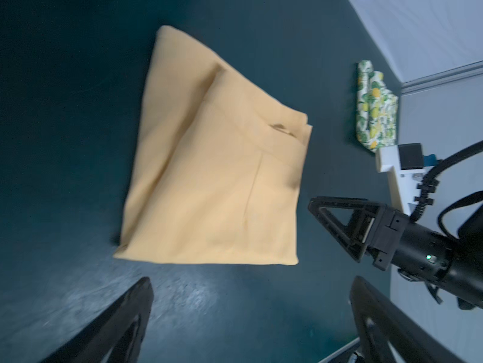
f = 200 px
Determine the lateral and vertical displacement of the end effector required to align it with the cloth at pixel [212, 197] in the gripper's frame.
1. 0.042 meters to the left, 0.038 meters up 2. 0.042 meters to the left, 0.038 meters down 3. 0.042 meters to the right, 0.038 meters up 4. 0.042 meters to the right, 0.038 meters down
2.

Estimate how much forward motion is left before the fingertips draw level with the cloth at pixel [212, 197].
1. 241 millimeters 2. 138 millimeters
2.

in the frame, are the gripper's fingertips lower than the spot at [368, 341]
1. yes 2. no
2.

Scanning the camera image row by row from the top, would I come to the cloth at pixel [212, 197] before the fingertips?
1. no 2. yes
2.

